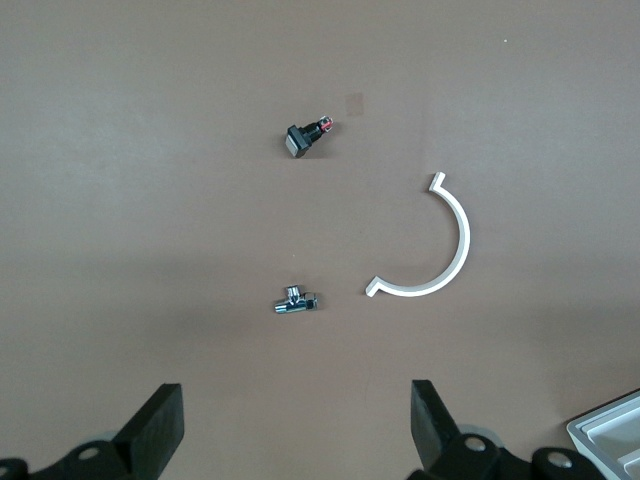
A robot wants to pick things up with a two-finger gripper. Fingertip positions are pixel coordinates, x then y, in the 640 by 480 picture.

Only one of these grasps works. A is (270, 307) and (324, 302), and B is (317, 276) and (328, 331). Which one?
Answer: A

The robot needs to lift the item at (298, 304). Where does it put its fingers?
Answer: [[283, 282], [308, 316]]

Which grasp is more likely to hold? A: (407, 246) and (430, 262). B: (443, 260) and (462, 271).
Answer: B

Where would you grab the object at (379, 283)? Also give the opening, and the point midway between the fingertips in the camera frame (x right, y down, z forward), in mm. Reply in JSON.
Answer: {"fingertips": [[444, 258], [463, 270]], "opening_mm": 33, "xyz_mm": [184, 28, 543]}

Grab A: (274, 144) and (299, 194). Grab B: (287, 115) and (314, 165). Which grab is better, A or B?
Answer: B

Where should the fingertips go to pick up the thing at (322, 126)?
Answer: [[302, 119], [320, 153]]

